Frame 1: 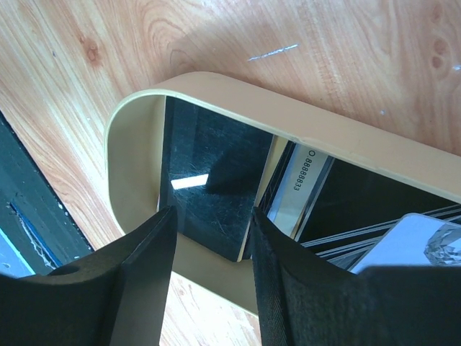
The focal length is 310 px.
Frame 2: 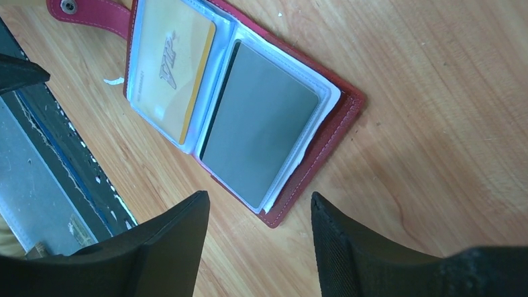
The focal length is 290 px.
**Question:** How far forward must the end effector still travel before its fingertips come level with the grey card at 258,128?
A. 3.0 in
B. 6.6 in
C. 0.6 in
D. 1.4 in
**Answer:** D.

